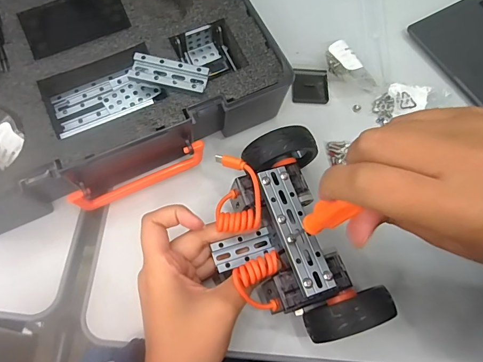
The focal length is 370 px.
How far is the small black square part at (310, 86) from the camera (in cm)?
39.9
